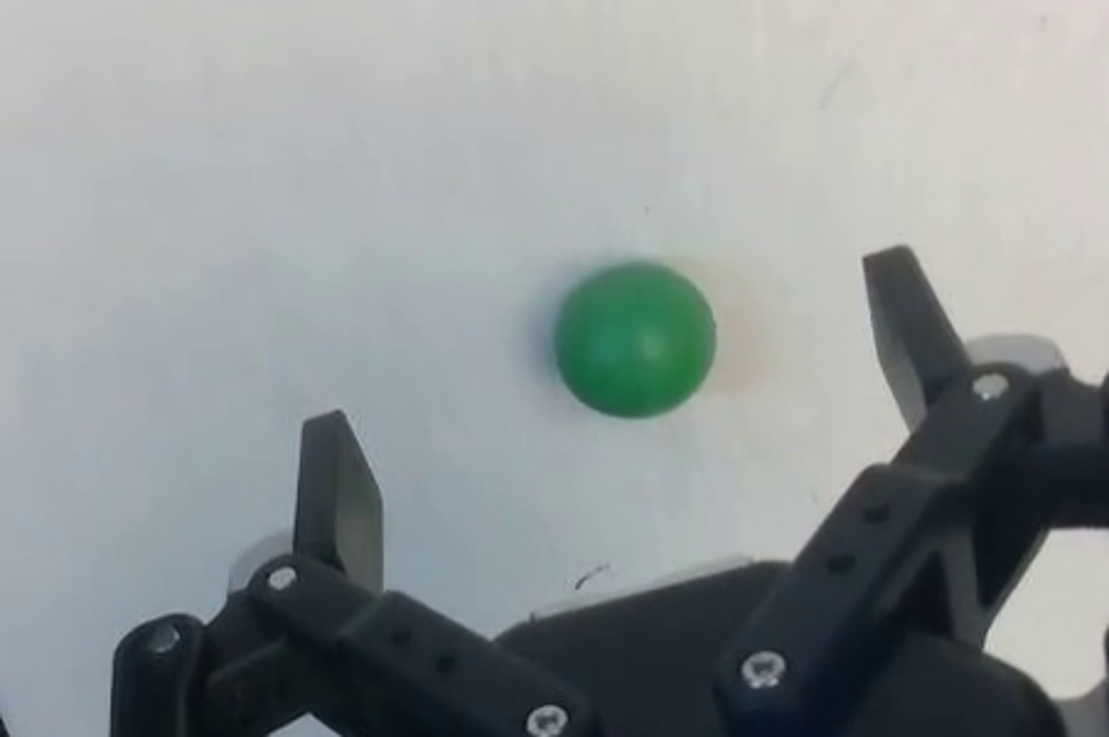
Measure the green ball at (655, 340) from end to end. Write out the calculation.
Real size ~ 4.2 cm
Endpoints: (556, 340), (714, 340)
Size in the image = 714 - 556 = 158 px
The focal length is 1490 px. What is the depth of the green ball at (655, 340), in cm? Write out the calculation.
Distance from the camera = focal length * real size / size in the image = 1490 * 4.2 / 158 = 39.6 cm
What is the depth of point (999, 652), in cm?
48.1
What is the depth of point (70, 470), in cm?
49.8
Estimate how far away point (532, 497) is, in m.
0.47
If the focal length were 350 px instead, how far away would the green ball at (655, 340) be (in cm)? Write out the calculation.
Distance from the camera = focal length * real size / size in the image = 350 * 4.2 / 158 = 9.3 cm
